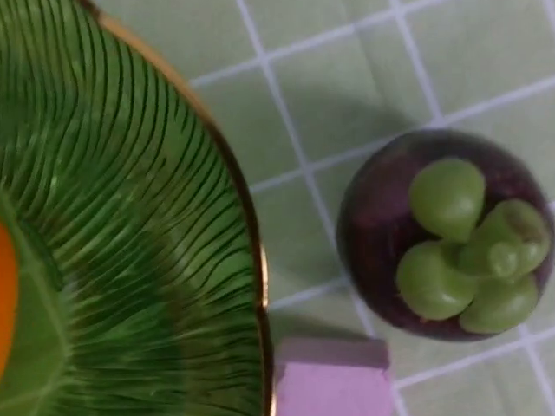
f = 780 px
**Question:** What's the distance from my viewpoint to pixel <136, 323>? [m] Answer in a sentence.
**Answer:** The depth is 0.271 metres.

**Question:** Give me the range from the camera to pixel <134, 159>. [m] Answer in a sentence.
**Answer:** Pixel <134, 159> sits about 0.262 metres away.

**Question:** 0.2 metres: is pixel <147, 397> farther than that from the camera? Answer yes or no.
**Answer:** yes

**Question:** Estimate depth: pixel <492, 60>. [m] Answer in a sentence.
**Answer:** The camera is 0.257 metres from pixel <492, 60>.

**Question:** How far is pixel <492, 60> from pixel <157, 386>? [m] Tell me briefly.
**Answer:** Straight line: 0.157 metres.

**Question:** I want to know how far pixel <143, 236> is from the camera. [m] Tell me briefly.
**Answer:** 0.267 metres from the camera.

